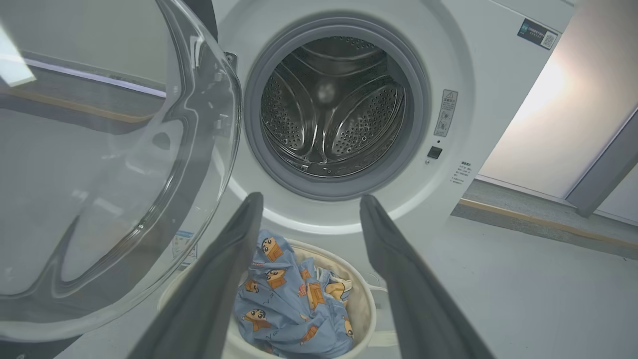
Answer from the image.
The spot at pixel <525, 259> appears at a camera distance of 1123 millimeters.
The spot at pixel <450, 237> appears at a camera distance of 1119 millimeters.
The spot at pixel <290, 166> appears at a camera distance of 495 millimeters.
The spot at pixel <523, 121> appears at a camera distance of 1381 millimeters.
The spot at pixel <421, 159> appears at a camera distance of 480 millimeters.
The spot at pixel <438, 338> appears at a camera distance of 53 millimeters.
